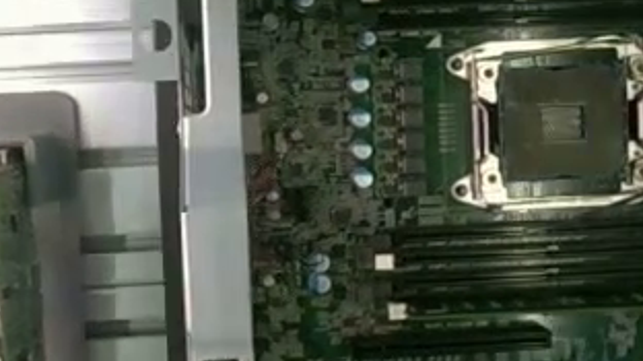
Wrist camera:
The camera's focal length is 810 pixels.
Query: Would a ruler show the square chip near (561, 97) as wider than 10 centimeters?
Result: No.
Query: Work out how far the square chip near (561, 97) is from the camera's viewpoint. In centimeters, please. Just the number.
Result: 36.1
